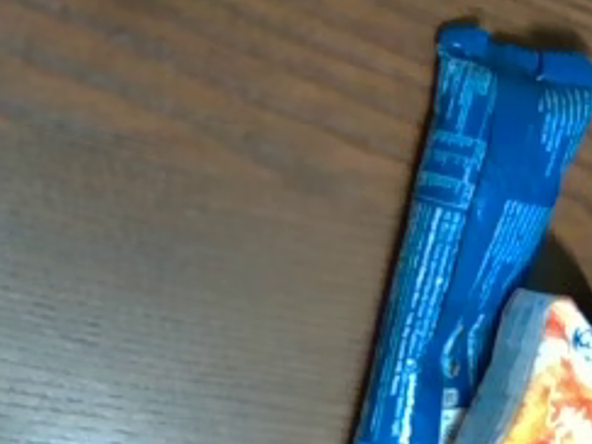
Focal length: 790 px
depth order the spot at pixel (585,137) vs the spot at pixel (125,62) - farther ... the spot at pixel (585,137)
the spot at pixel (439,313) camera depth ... 27.7 cm
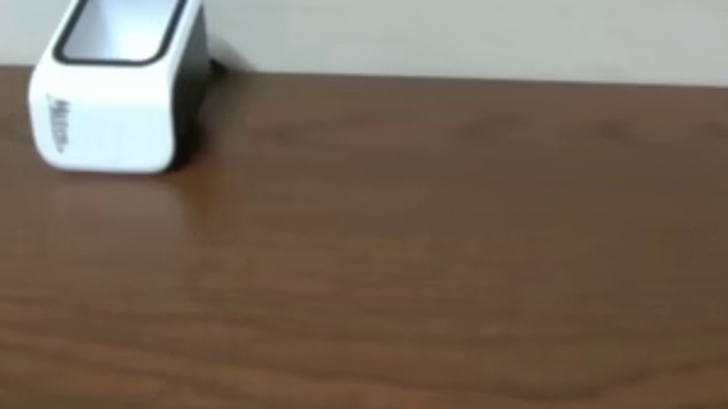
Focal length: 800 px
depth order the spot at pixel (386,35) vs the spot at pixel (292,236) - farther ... the spot at pixel (386,35)
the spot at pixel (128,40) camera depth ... 49.6 cm
